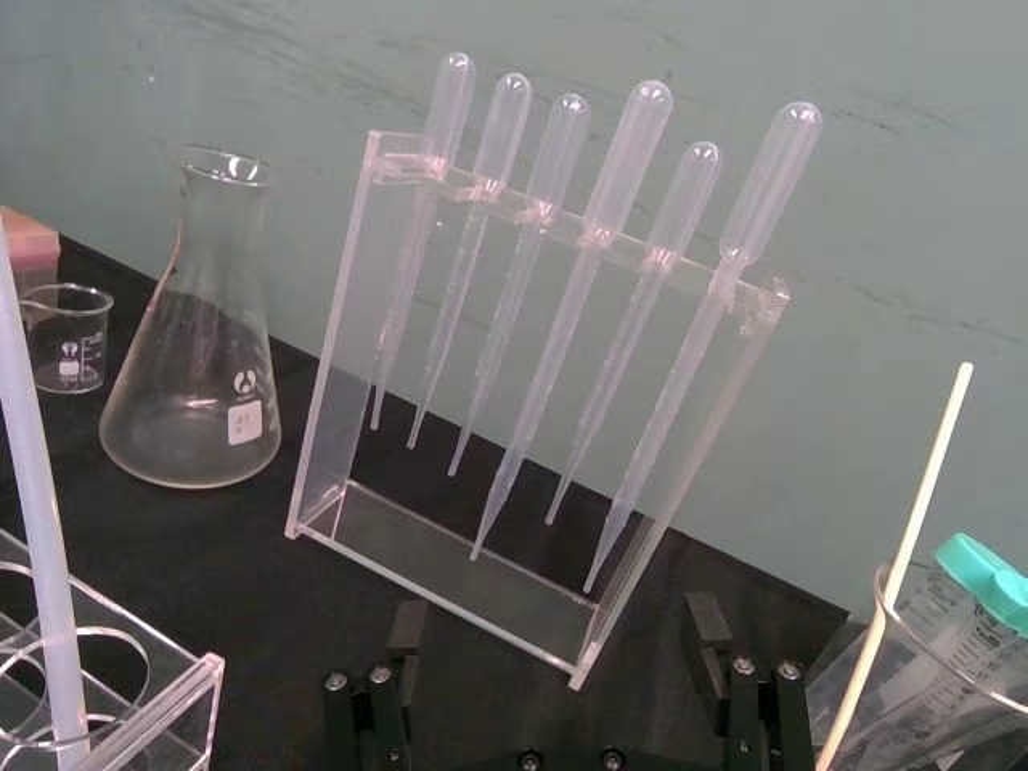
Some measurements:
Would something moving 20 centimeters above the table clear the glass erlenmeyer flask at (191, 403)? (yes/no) Yes
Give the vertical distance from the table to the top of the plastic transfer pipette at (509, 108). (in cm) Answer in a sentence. Measured up from the table, the highest point of the plastic transfer pipette at (509, 108) is at 22.0 centimeters.
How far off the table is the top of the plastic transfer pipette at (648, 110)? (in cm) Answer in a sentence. The top of the plastic transfer pipette at (648, 110) is 23.1 centimeters above the table.
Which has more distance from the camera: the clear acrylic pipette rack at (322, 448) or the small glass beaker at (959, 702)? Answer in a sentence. Between the small glass beaker at (959, 702) and the clear acrylic pipette rack at (322, 448), the one lying at greater depth is the clear acrylic pipette rack.
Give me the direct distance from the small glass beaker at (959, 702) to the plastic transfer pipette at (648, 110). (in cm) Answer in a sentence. The actual distance between the small glass beaker at (959, 702) and the plastic transfer pipette at (648, 110) is close to 22.5 centimeters.
